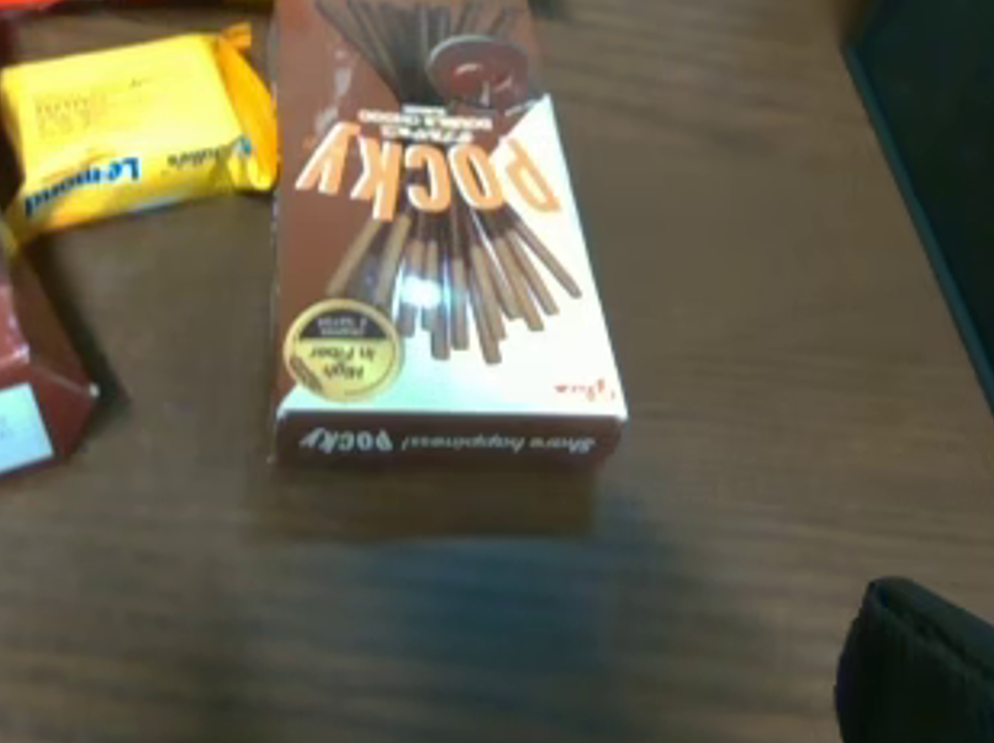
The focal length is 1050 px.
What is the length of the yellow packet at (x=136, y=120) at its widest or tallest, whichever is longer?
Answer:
~6.5 cm
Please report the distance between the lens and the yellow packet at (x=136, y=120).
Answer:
~26.4 cm
